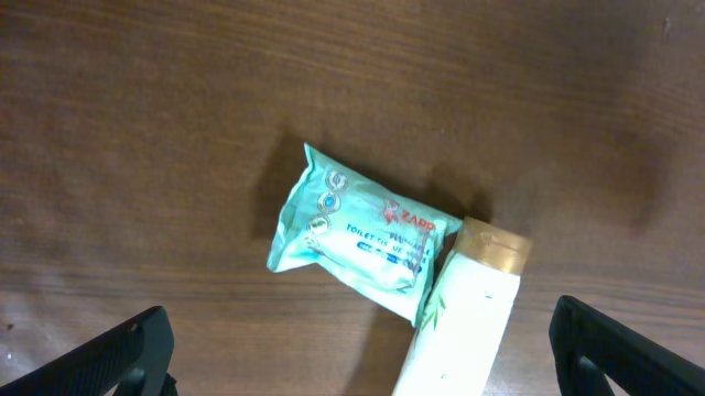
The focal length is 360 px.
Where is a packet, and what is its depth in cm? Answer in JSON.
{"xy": [356, 229], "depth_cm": 22.1}
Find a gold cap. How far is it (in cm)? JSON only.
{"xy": [488, 243], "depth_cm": 23.3}
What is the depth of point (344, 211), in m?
0.220
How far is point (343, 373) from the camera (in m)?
0.265
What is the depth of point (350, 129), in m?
0.247
